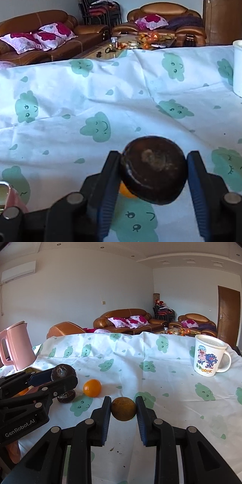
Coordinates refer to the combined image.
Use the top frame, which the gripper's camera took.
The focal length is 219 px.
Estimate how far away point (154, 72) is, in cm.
40.4
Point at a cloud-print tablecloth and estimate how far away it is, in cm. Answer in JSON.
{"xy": [96, 108], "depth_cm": 33.7}
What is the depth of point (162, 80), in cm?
40.6
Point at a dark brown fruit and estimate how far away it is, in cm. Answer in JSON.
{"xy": [154, 171], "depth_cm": 10.4}
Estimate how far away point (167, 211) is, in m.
0.180
